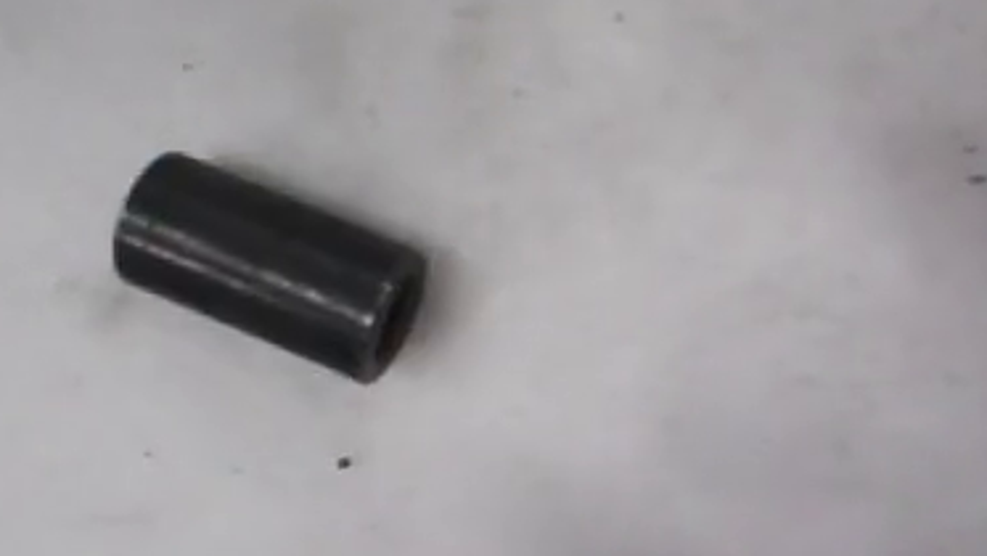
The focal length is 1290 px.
Quick question, how long is the black sleeve (m)? A rough figure will do. Use a full sentence. Answer: The span of the black sleeve along its longest direction is 0.04 m.
Depth estimate for the black sleeve, please. Give it in m. A rough figure will do. Use a full sentence. Answer: Looking through the camera, the black sleeve is about 0.15 m away.
